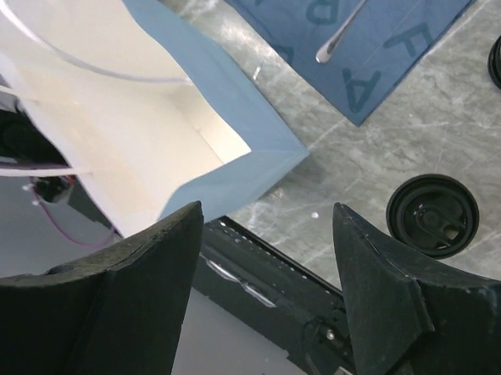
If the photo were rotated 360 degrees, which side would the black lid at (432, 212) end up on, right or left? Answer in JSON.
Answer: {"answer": "right"}
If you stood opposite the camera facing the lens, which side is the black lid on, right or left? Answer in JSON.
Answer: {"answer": "left"}
